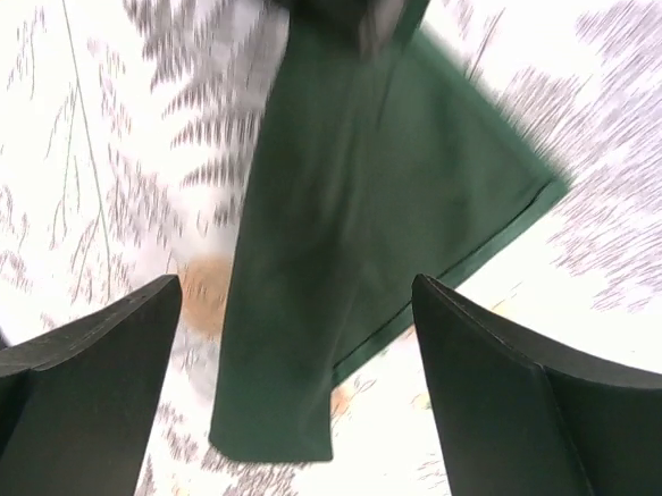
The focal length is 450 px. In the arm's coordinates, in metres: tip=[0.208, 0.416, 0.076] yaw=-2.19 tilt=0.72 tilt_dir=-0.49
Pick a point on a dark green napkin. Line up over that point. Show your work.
Dark green napkin: at (391, 177)
Going straight down, the gripper lands at: (308, 255)
Error right in the image ≈ 0.035 m
Error up in the image ≈ 0.034 m
Image right, in the arm's axes = (cos(yaw), sin(yaw)) = (cos(-2.19), sin(-2.19)) = (-0.580, -0.814)
Image up, in the arm's axes = (-sin(yaw), cos(yaw)) = (0.814, -0.580)
Move = error right · image right + error up · image up = 0.035 · (-0.580, -0.814) + 0.034 · (0.814, -0.580) = (0.007, -0.048) m
Target = tip + move = (0.208, 0.416) + (0.007, -0.048) = (0.215, 0.368) m
Length of the move = √(0.007² + (-0.048)²) = 0.049 m
Lined up before moving (within 0.02 m)? 0.049 ≥ 0.02, so no
